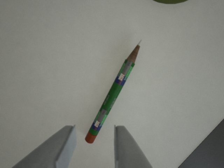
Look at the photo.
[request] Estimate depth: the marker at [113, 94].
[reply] 0.139 m
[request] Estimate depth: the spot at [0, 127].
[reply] 0.156 m
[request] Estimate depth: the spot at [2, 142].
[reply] 0.161 m
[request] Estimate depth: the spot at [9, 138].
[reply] 0.160 m
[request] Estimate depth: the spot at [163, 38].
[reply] 0.139 m
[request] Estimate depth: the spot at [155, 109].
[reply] 0.157 m
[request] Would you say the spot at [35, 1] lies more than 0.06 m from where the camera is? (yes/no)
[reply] Yes
